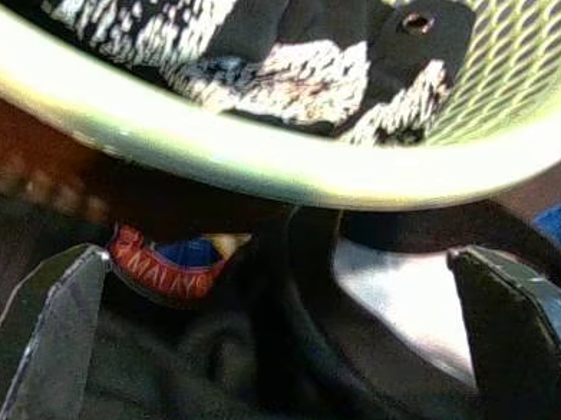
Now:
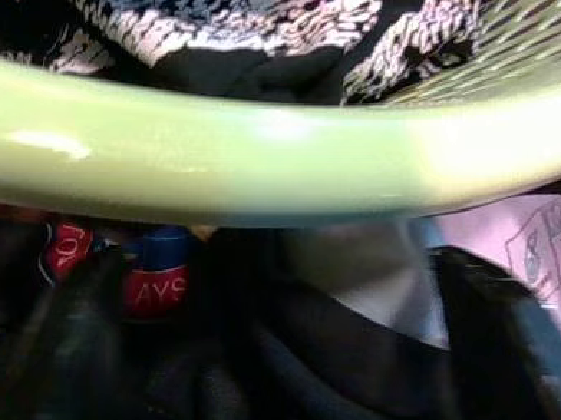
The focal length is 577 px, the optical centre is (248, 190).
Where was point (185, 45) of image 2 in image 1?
[234, 106]
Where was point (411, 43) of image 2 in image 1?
[380, 125]
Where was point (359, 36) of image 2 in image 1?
[345, 117]
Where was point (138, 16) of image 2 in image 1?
[205, 85]
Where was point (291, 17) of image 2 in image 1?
[301, 99]
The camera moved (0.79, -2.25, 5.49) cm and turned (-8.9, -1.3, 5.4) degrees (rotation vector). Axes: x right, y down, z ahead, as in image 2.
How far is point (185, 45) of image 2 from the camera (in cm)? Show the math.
Match in image 1: (234, 106)
Lens distortion: small
Without the rotation = (234, 106) rotated by (8.9, 1.3, -5.4) degrees = (234, 13)
Disparity in x = 234 − 185 = 49 px
Pixels from centre = 234 − 248 = -14 px
Depth = (focal length × move right − pixels from centre × move ahead) ÷ disparity = (577 × 0.79 − (-14) × 5.49) ÷ 49 = (455.83 − (-76.86)) ÷ 49 = 532.69 ÷ 49 = 10.9 cm
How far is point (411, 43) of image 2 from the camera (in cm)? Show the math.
Match in image 1: (380, 125)
Lens distortion: small
Without the rotation = (380, 125) rotated by (8.9, 1.3, -5.4) degrees = (387, 18)
Disparity in y = 18 − 43 = -25 px
Pixels from centre = 18 − 190 = -172 px
Depth = (focal length × move down − pixels from centre × move ahead) ÷ disparity = (577 × (-2.25) − (-172) × 5.49) ÷ (-25) = (-1298.25 − (-944.28)) ÷ (-25) = -353.97 ÷ (-25) = 14.2 cm
